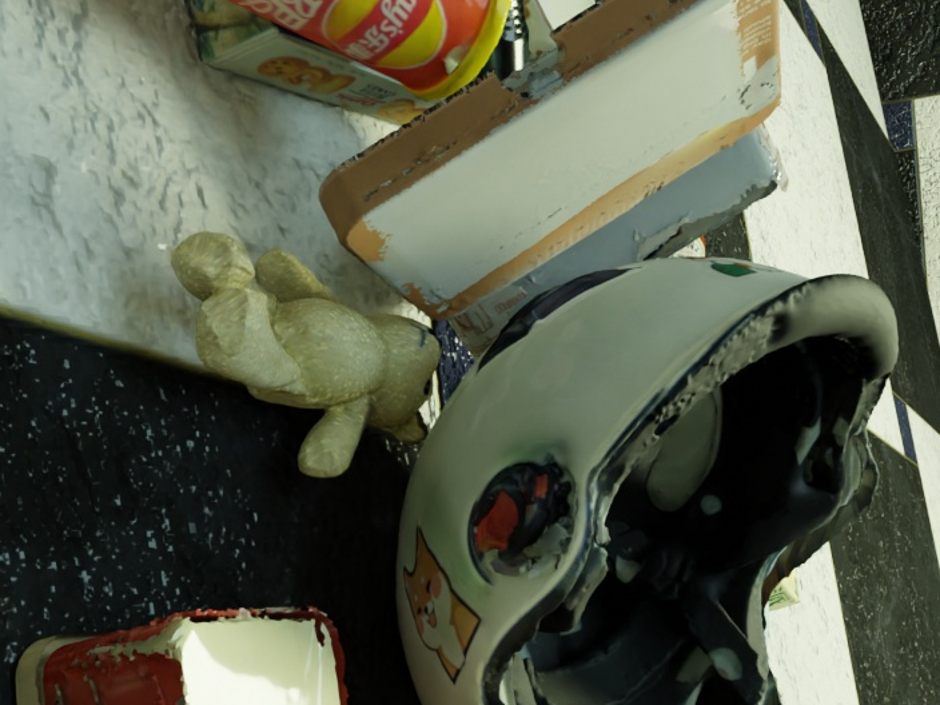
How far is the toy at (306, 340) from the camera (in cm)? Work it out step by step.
Edges: (171, 256), (429, 393)
Actual size ≈ 11.7 cm
Apparent size = √((429 − 171)² + (393 − 256)²) = 292 px
Focal length ≈ 1230 px
Distance from the camera = focal length × actual size / apparent size = 1230 × 11.7 / 292 = 49.3 cm
